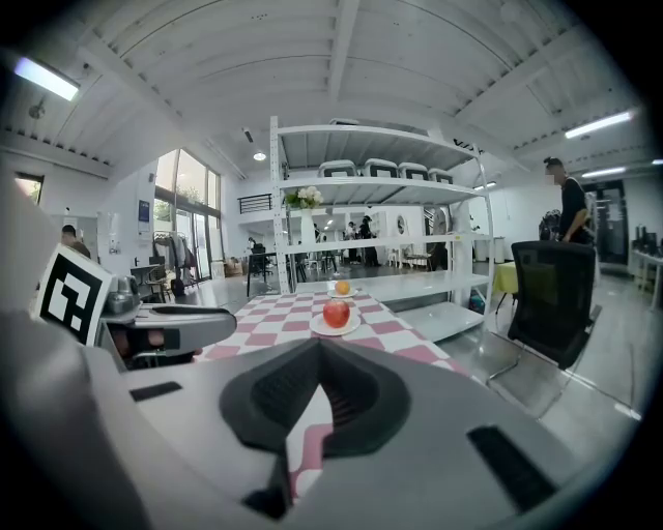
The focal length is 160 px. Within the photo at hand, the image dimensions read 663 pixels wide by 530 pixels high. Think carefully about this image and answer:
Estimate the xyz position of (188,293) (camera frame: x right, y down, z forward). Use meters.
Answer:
(-3.227, 0.689, 2.921)

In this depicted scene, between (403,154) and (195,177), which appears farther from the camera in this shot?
(195,177)

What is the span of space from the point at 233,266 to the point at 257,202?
2.71 metres

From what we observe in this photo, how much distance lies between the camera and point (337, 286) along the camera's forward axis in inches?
29.42

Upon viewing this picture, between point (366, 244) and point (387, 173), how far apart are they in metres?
0.65

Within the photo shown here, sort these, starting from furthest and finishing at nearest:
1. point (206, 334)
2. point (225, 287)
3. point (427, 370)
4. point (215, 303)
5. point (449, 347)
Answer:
point (225, 287) > point (215, 303) > point (449, 347) > point (206, 334) > point (427, 370)

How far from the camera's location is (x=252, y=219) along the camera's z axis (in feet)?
18.97

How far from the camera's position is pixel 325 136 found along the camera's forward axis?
0.97 metres

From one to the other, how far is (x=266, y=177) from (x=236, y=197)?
144.8cm

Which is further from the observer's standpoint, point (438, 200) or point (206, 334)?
point (438, 200)

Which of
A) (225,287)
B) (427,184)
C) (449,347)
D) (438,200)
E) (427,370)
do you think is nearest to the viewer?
(427,370)

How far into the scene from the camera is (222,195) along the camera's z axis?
17.432ft

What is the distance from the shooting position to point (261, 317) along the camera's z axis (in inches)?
21.45

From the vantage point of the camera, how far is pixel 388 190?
1.19m

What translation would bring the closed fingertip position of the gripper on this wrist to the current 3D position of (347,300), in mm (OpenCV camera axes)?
(98, 107, 559)

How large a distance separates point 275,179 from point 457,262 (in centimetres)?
218.0

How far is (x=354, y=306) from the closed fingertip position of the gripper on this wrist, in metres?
0.51

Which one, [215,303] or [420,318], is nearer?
[420,318]

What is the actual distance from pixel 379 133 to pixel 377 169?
27.6 cm

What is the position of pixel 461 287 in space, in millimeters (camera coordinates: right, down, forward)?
(1184, 205, 1117)

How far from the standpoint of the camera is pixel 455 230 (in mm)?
1634

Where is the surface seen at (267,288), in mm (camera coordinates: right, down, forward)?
(-1153, 479, 2954)

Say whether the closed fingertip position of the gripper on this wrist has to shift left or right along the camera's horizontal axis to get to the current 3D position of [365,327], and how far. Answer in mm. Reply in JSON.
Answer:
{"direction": "right", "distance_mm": 116}

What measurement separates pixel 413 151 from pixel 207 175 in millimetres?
6330

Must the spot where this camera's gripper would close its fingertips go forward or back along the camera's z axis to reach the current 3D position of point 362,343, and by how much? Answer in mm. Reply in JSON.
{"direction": "forward", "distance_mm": 238}

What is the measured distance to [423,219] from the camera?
3514 mm

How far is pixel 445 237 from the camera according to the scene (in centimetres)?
102.9
